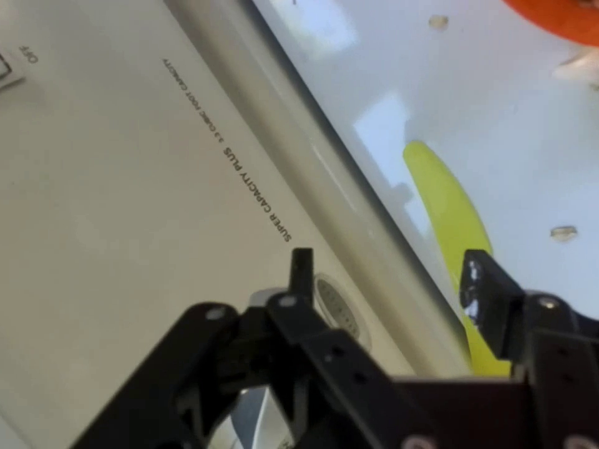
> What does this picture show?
A robot's black gripper is held over a washing-machine-like control panel and a light surface with a yellow-green, knife-shaped utensil on it.
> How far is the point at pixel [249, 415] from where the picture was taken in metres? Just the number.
0.178
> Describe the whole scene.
A pale appliance panel with printed text and a round dial fills the left side, and a smooth whitish surface is on the right. A yellow-green, blade-shaped utensil lies on that surface with a few small bits scattered around it, and part of an orange object shows in the top right corner. Black gripper fingers reach in from the bottom edge.
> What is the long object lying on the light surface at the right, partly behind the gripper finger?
A yellow-green plastic knife or spatula
